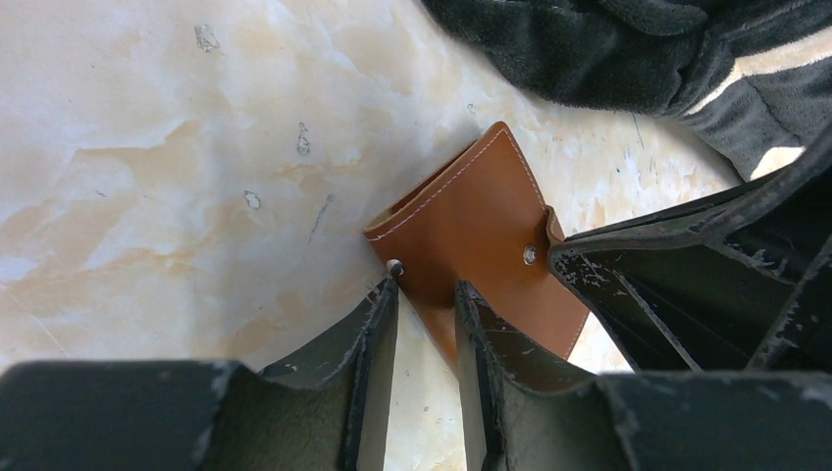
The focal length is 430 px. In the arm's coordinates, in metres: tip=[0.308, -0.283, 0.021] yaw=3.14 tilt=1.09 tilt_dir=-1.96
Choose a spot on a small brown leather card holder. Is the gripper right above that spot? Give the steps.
Small brown leather card holder: pixel (463, 230)
Going straight down, the gripper lands at: (422, 290)
Error right in the image: about 0.014 m
Error up in the image: about 0.022 m
Image right, in the arm's axes = (cos(yaw), sin(yaw)) = (cos(3.14), sin(3.14)) = (-1.000, 0.002)
Image up, in the arm's axes = (-sin(yaw), cos(yaw)) = (-0.002, -1.000)
Move = error right * image right + error up * image up = 0.014 * (-1.000, 0.002) + 0.022 * (-0.002, -1.000) = (-0.014, -0.022) m
Target = tip + move = (0.308, -0.283) + (-0.014, -0.022) = (0.294, -0.305) m
Distance to move = sqrt((-0.014)^2 + (-0.022)^2) = 0.026 m
Lined up (within 0.02 m)? 0.026 >= 0.02, so no
